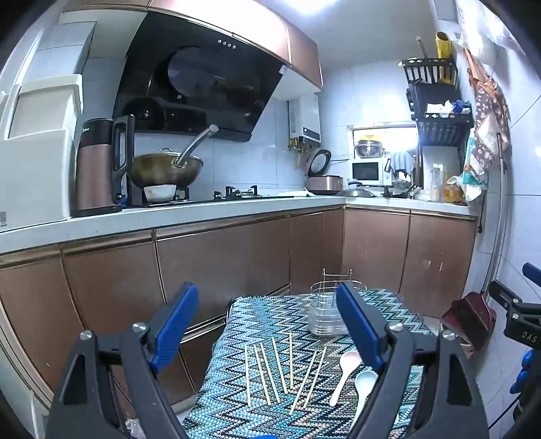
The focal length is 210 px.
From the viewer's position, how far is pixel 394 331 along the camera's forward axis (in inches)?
2.81

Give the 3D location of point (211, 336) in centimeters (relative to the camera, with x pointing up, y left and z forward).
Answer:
(-37.7, 19.4, 62.6)

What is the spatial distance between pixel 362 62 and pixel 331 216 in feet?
5.552

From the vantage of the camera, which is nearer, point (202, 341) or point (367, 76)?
point (202, 341)

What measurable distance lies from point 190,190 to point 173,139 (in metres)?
0.318

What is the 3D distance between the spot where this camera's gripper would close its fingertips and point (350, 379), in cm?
38.4

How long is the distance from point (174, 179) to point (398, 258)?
1.270 m

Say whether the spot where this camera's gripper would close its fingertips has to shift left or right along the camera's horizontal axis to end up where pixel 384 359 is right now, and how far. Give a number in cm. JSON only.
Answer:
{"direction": "right", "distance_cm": 4.8}

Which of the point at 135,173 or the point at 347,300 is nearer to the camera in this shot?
the point at 347,300

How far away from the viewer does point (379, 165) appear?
1542 mm

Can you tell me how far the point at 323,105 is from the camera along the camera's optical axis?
182.5cm

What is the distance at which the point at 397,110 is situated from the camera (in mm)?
1370

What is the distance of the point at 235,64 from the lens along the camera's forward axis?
797mm

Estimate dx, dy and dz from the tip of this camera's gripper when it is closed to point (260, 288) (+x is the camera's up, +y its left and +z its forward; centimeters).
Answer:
(-20.8, 3.0, 66.5)

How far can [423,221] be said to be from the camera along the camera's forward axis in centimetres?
96.0

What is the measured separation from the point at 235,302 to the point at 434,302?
120.6 cm

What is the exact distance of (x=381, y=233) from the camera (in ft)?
3.805

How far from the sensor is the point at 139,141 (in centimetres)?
85.7

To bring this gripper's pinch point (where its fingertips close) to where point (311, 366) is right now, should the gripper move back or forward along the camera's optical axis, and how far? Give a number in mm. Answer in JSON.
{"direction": "forward", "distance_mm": 248}

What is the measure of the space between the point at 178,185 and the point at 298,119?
4.284 ft

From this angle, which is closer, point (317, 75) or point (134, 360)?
point (134, 360)

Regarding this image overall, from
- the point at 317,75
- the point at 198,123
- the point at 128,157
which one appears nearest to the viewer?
the point at 128,157

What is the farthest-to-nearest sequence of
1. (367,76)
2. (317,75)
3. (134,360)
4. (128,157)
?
(367,76)
(317,75)
(128,157)
(134,360)

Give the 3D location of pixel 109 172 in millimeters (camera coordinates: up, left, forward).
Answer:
(141, 408, 405)

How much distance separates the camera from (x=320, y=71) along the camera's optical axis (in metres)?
1.272

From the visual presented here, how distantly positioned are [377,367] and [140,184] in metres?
0.816

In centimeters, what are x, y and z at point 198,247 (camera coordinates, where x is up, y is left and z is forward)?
(-5.7, 20.0, 57.7)
